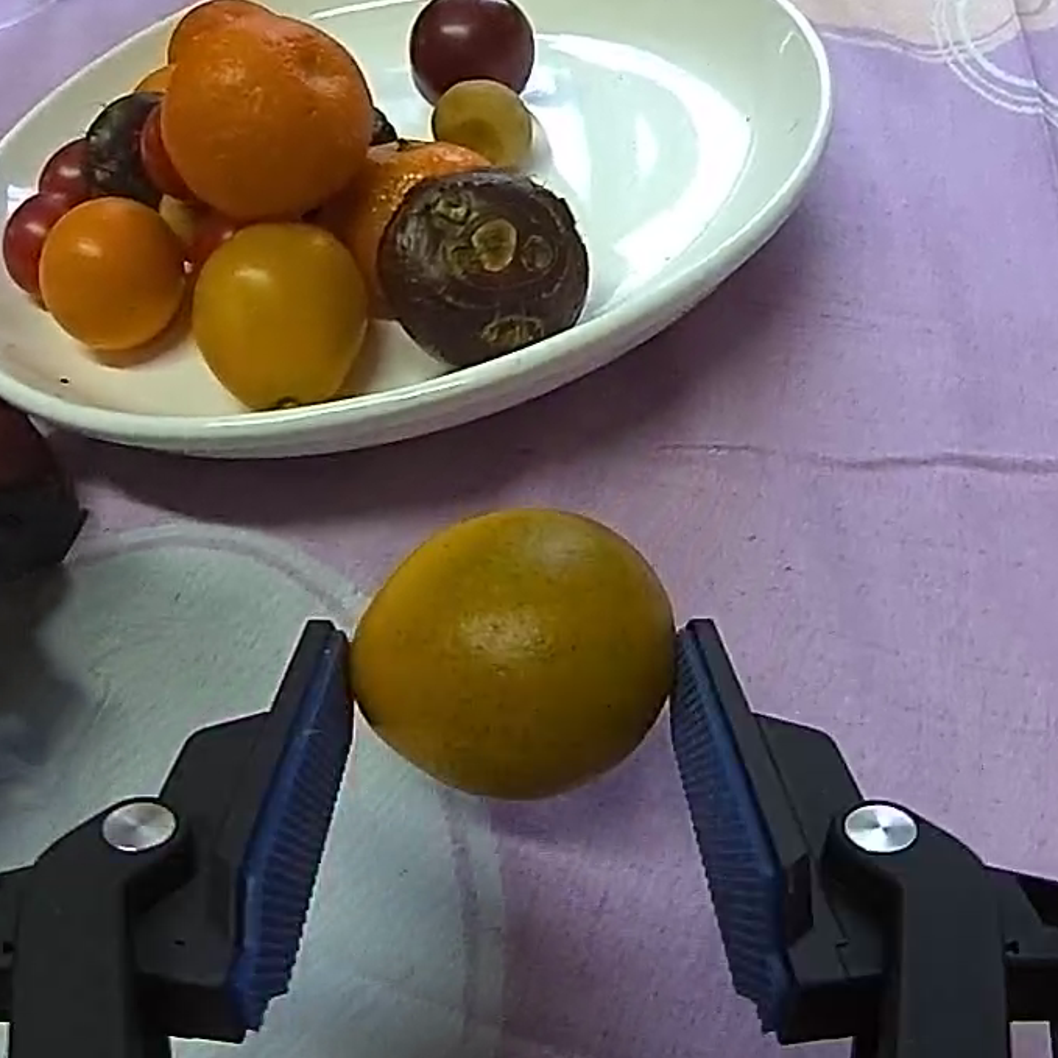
Using a heat-style depth colormap where near is light and far is dark, would the yellow-orange tomato seen at (114, 275) or the yellow-green fruit seen at (511, 661) be the darker patch? Pick the yellow-orange tomato seen at (114, 275) or the yellow-green fruit seen at (511, 661).
[a] the yellow-green fruit
[b] the yellow-orange tomato
b
Would a robot that believes the yellow-orange tomato seen at (114, 275) is further right than the yellow-green fruit seen at (511, 661) in this view be mistaken?
[a] no
[b] yes
b
If the yellow-green fruit seen at (511, 661) were nudged slightly leftward in the image, would it get farther sideways from the yellow-orange tomato seen at (114, 275)?
[a] no
[b] yes
a
